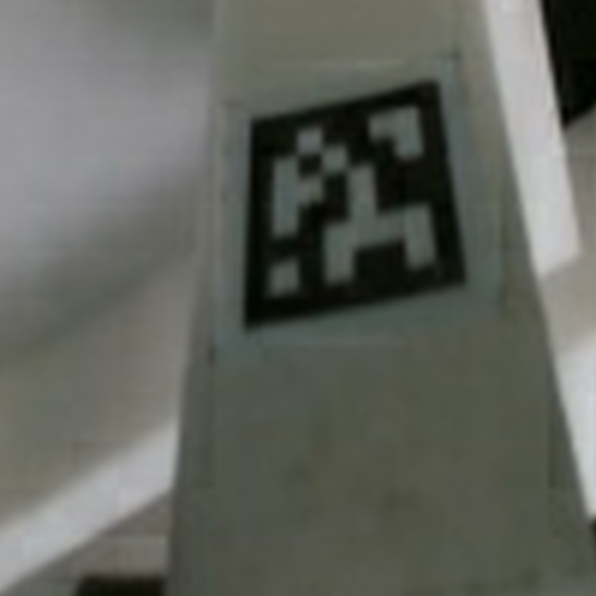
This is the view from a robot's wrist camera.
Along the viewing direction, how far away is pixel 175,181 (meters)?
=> 0.160 meters
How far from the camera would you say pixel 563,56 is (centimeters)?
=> 14.8 centimeters
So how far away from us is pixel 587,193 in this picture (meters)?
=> 0.144 meters
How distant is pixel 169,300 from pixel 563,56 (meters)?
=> 0.070 meters
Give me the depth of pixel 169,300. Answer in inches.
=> 6.4 inches
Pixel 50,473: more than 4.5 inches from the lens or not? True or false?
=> true
